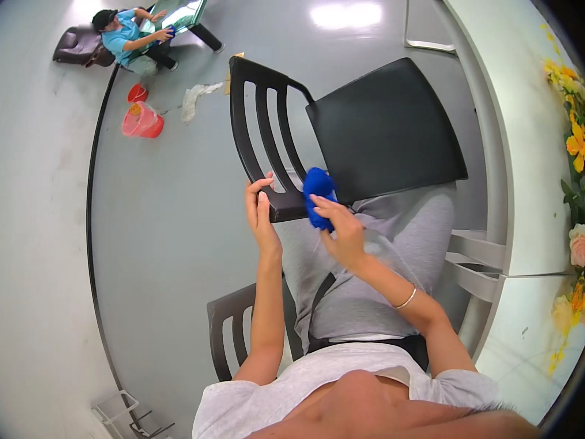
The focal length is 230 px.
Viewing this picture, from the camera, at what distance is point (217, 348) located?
41.7 centimetres

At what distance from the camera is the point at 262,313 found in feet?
1.278

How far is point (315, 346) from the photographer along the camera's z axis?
407mm

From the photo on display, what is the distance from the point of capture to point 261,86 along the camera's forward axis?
451 mm

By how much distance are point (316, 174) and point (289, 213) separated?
0.355 ft

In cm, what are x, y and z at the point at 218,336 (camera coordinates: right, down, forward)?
(-15.3, 25.2, 41.7)

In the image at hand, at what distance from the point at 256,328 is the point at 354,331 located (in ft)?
0.648

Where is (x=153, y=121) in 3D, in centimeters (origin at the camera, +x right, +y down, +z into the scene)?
(-93.2, -68.3, 122.4)

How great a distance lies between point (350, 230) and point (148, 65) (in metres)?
1.762

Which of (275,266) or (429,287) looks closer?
(275,266)

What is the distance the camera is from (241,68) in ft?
1.284

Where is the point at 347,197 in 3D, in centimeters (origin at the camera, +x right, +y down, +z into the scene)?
(15.7, -6.2, 62.1)

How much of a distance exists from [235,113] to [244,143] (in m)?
0.070

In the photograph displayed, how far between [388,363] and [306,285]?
308mm

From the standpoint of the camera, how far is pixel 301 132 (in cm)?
127.8

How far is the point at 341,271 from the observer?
0.544 meters

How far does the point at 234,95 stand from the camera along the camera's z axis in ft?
1.321

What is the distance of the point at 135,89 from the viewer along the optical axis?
128.7cm

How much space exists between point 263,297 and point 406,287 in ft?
0.879
